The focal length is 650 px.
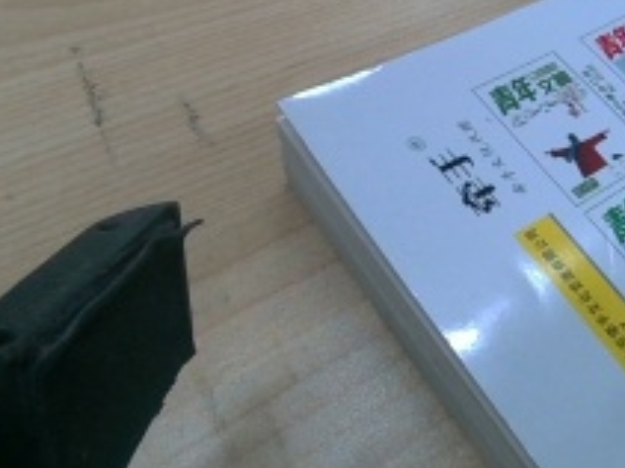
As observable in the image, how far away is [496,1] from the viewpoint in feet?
0.585

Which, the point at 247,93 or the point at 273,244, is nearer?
the point at 273,244

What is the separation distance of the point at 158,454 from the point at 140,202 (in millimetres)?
57

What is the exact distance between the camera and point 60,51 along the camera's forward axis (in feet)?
0.590

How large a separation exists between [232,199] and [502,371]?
7.5 cm

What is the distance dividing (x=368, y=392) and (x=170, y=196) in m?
0.065

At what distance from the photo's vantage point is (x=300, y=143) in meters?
0.131

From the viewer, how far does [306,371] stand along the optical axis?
5.22 inches

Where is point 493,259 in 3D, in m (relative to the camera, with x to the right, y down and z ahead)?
(0.034, 0.005, 0.116)

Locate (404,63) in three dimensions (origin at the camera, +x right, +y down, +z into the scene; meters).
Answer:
(0.021, -0.038, 0.140)

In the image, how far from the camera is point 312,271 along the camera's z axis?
0.143 m

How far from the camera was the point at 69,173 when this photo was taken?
160mm

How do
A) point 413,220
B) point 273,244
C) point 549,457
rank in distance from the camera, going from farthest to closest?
point 273,244, point 413,220, point 549,457

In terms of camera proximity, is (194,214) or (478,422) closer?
(478,422)

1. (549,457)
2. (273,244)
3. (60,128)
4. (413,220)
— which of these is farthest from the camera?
(60,128)

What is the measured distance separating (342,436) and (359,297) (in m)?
0.029

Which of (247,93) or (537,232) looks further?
(247,93)

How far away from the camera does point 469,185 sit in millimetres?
124

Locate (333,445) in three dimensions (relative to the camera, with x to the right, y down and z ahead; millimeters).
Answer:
(4, 40, 126)

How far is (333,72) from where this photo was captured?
0.170m

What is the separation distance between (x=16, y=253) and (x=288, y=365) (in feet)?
0.218

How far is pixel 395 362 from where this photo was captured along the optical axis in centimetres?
13.2
